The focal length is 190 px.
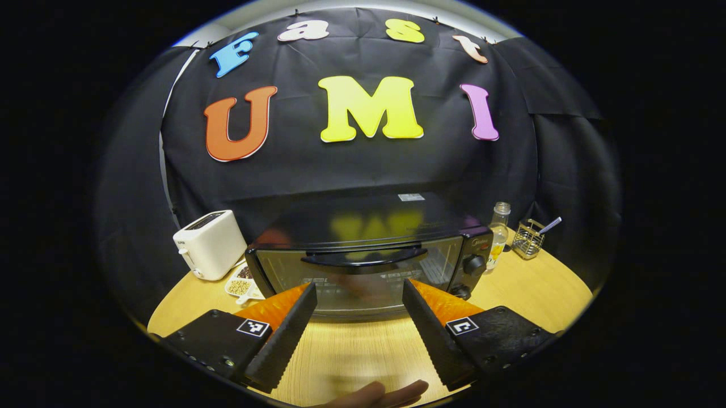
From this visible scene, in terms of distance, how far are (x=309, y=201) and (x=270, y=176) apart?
0.159 metres

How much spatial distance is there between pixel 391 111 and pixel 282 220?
19.80 inches

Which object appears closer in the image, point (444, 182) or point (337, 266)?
point (337, 266)

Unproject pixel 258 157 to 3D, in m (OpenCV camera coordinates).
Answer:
(-0.326, -0.182, 0.498)

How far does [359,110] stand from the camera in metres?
0.505

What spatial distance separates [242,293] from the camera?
0.298 metres

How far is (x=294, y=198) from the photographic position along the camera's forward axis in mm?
545

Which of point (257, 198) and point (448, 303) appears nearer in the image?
point (448, 303)

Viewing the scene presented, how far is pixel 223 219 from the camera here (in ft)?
1.313

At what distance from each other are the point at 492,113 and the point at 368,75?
519 millimetres

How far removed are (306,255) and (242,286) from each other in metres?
0.296

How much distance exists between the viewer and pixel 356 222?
25.6 cm

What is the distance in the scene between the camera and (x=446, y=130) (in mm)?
532

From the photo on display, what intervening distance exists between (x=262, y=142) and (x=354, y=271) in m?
0.542

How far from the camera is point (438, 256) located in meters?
0.195

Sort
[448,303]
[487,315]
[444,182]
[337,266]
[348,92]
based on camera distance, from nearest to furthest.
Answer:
1. [487,315]
2. [448,303]
3. [337,266]
4. [348,92]
5. [444,182]

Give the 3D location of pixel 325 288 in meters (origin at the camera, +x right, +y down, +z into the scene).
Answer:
(-0.045, 0.119, 0.208)

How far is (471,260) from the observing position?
0.641ft

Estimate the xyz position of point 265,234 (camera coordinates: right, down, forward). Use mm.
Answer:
(-134, 43, 228)

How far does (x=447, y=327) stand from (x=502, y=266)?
42.7 centimetres

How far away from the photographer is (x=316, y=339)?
0.725ft

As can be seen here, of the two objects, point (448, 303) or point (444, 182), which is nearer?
point (448, 303)

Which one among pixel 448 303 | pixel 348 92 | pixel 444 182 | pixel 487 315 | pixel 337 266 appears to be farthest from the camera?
pixel 444 182
